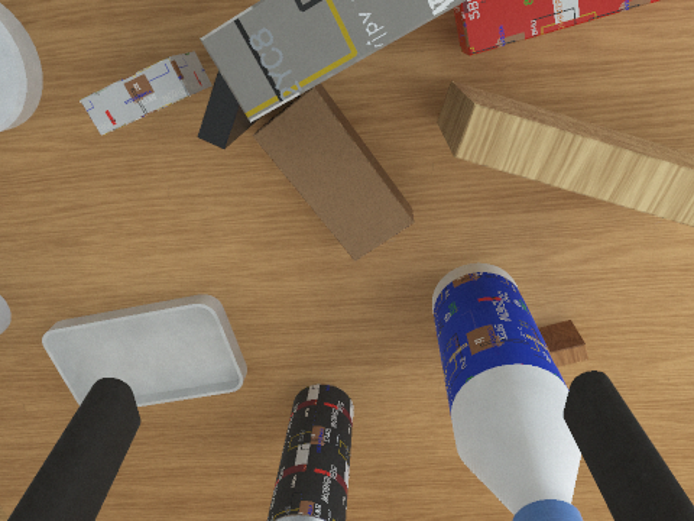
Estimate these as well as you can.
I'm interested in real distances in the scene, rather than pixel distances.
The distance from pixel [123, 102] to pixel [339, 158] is 13 centimeters.
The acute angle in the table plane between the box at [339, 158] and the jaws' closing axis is 54°.
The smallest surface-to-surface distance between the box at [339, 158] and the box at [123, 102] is 4 centimeters.
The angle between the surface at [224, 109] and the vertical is 90°.
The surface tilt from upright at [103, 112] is 90°.
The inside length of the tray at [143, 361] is 15 centimeters.
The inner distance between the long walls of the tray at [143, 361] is 8 centimeters.
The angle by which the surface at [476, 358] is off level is 90°.
